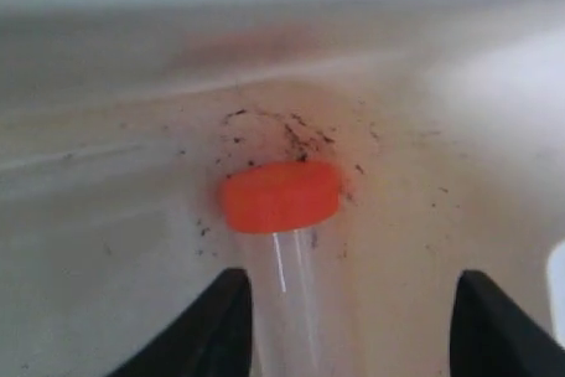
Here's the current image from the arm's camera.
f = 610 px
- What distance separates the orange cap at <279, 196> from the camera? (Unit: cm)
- 17.3 cm
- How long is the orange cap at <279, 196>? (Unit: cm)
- 3.7 cm
